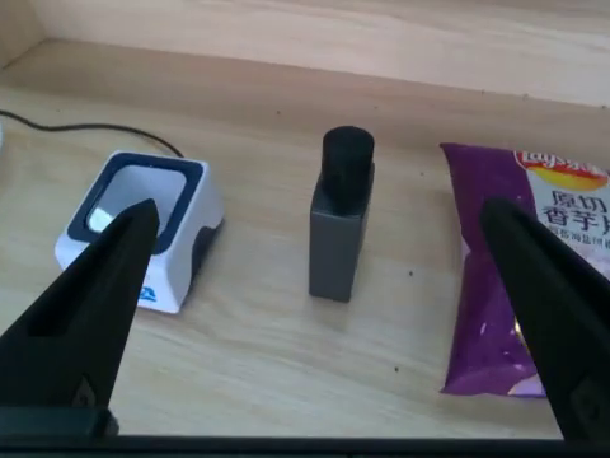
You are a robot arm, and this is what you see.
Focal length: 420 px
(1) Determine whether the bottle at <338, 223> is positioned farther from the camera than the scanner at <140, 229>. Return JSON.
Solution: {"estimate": true}
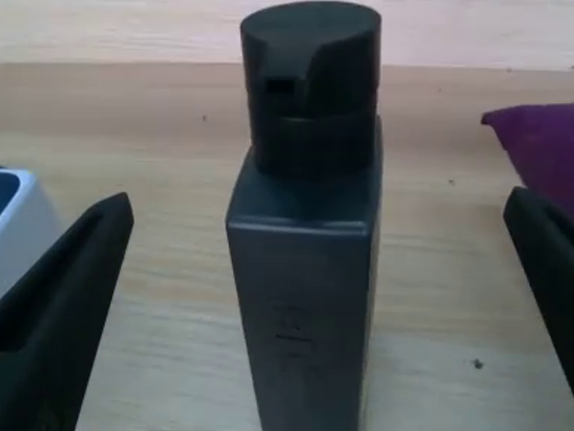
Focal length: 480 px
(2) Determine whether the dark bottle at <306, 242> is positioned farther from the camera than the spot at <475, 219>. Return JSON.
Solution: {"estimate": false}
